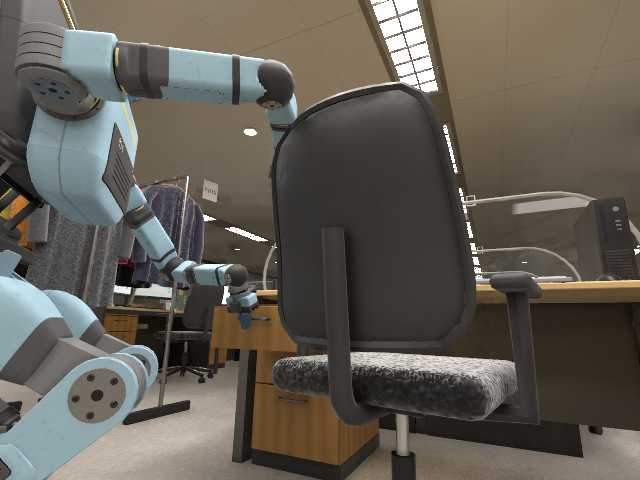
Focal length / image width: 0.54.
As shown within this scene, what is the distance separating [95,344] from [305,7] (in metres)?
2.20

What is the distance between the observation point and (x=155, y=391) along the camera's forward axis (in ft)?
9.99

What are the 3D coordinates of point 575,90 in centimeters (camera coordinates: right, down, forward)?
(209.4, -122.5, 291.4)

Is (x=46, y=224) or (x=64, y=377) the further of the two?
(x=46, y=224)

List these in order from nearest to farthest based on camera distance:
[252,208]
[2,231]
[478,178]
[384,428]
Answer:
[2,231] < [384,428] < [478,178] < [252,208]

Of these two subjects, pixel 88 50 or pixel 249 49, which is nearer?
pixel 88 50

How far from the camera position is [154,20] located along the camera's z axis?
2341mm

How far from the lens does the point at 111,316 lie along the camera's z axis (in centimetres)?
349.6

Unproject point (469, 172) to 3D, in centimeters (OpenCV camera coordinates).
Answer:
(187.6, -84.7, 446.0)

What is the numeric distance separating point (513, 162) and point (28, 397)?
5.16 metres

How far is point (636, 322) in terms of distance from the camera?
1.44 m

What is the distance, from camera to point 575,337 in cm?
153.5

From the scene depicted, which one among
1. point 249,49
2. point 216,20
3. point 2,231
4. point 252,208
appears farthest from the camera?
point 252,208

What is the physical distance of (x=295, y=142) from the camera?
2.597ft

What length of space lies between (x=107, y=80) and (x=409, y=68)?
249.4cm

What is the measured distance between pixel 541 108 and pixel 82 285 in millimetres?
3760

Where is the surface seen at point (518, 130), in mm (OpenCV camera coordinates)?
(1959, -1081, 3509)

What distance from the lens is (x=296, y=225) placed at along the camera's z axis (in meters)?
0.80

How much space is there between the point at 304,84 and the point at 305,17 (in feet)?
2.13

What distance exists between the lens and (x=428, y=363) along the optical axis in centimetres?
78.7

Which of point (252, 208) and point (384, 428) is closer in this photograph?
point (384, 428)

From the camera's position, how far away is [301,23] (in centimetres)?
233.6

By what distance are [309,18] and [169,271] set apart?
6.142 feet
